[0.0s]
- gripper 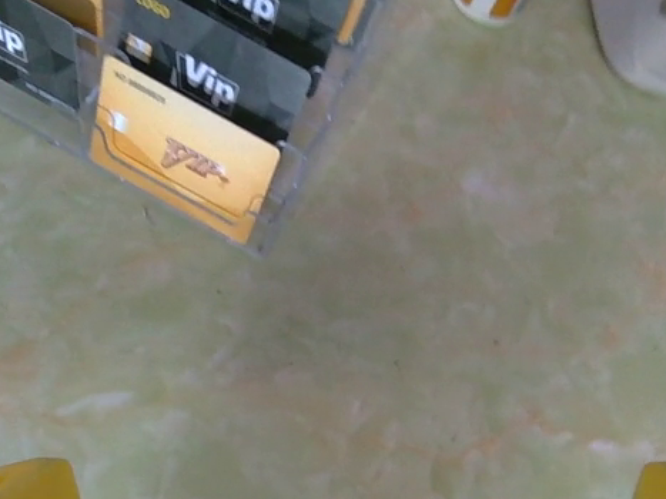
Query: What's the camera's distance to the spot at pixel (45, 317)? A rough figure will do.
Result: Roughly 25cm.
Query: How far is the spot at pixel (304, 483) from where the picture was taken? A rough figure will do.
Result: Depth: 24cm.
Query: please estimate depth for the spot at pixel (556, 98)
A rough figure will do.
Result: 34cm, roughly.
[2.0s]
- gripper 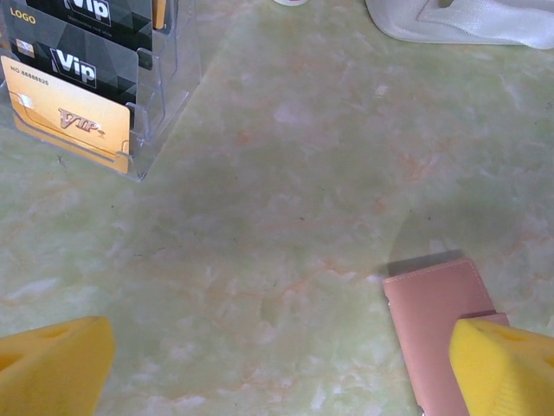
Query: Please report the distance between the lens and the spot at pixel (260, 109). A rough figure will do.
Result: About 28cm.
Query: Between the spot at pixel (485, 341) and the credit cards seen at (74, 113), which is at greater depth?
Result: Looks like the credit cards seen at (74, 113).
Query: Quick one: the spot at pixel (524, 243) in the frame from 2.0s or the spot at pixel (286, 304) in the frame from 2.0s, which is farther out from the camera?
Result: The spot at pixel (524, 243) in the frame from 2.0s.
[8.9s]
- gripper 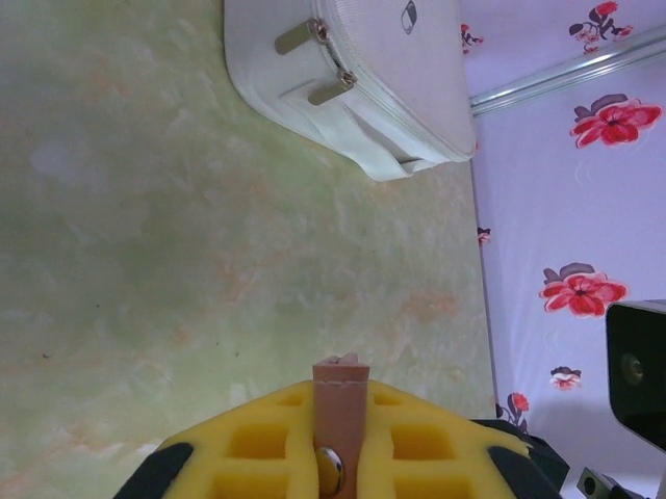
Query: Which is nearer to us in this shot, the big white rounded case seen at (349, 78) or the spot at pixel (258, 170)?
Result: The big white rounded case seen at (349, 78) is the nearer one.
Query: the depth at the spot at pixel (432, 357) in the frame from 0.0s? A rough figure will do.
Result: The spot at pixel (432, 357) in the frame from 0.0s sits about 27cm away.
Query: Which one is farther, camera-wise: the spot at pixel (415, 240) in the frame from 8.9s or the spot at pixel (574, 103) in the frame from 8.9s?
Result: It's the spot at pixel (574, 103) in the frame from 8.9s.
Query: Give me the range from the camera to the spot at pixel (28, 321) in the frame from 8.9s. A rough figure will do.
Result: 17cm.
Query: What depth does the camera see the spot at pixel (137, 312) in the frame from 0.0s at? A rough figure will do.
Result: 25cm, roughly.
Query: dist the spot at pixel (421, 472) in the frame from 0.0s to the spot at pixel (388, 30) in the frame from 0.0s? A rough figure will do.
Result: Roughly 25cm in a straight line.
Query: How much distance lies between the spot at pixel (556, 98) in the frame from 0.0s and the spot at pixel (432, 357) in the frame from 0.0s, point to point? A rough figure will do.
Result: Roughly 19cm.
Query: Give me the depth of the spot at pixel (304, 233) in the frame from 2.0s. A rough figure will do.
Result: Roughly 26cm.
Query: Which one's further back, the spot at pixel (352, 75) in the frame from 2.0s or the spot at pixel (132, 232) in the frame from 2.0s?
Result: The more distant is the spot at pixel (352, 75) in the frame from 2.0s.
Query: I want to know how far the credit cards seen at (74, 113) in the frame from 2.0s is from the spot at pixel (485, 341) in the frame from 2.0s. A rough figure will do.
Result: Straight line: 25cm.
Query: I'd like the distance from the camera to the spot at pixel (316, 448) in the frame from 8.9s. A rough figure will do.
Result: The spot at pixel (316, 448) in the frame from 8.9s sits about 6cm away.
